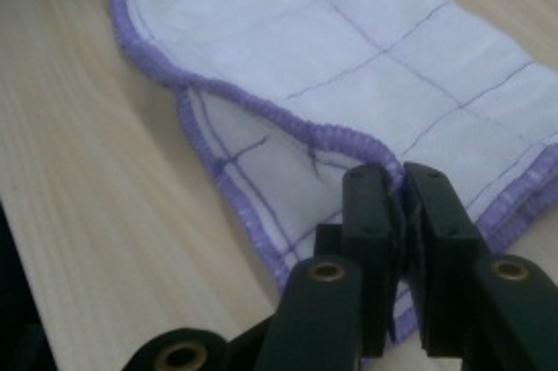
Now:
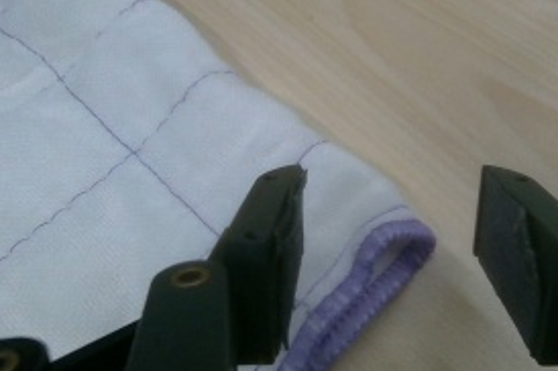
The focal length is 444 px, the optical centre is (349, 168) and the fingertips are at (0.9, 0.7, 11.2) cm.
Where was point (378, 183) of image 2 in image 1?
out of view
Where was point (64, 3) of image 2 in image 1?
out of view
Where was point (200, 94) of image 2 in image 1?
[443, 14]
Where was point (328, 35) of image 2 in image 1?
[522, 1]
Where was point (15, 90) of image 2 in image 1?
[288, 0]
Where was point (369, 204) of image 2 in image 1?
out of view
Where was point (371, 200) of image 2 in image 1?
out of view
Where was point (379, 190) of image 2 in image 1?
out of view
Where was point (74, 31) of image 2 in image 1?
out of view
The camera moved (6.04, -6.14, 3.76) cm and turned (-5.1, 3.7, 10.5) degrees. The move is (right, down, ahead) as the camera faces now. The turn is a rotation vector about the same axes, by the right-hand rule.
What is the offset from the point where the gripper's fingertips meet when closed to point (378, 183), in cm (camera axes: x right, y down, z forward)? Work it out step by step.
Match in image 1: out of view, so can't triangulate
Depth by eye ≈ 12.8 cm
Right of the camera = (x − centre x) × depth / focal length = (378 − 349) × 12.8 / 444 = 0.8 cm
Down from the camera = (y − centre y) × depth / focal length = (183 − 168) × 12.8 / 444 = 0.4 cm
From the fingertips = (right, down, depth) − fingertips = (0.8, 0.4, 12.8) − (0.9, 0.7, 11.2) = (-0.1, -0.3, 1.6) cm
Between the fingers? no
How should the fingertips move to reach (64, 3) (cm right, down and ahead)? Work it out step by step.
Match in image 1: out of view, so can't triangulate
Depth by eye ≈ 17.2 cm
Right of the camera ≈ -11.2 cm
Down from the camera ≈ -6.5 cm
From the fingertips = (right, down, depth) − fingertips = (-11.2, -6.5, 17.2) − (0.9, 0.7, 11.2) = (-12.1, -7.2, 6.0) cm
Between the fingers? no
